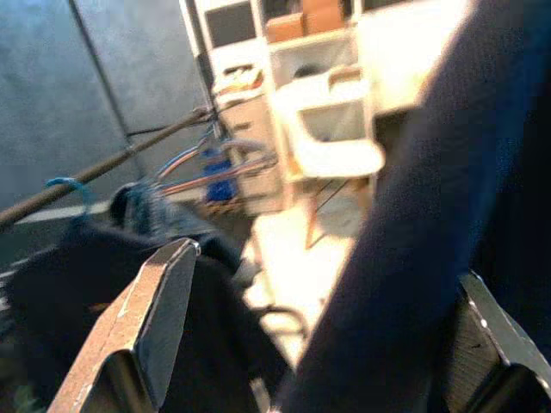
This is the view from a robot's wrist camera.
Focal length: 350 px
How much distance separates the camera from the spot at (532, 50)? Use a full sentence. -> Seen from the camera, the spot at (532, 50) lies at a depth of 73 mm.
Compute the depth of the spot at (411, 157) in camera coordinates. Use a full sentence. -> The z-distance from the camera to the spot at (411, 157) is 77 mm.
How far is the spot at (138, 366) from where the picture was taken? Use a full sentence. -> The estimated depth of the spot at (138, 366) from the camera is 66 mm.
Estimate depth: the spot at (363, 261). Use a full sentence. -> Seen from the camera, the spot at (363, 261) lies at a depth of 81 mm.
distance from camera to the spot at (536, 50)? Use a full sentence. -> The camera depth at the spot at (536, 50) is 74 mm.
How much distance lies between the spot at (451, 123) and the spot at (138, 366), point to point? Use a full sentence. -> The estimated distance from the spot at (138, 366) to the spot at (451, 123) is 80 mm.
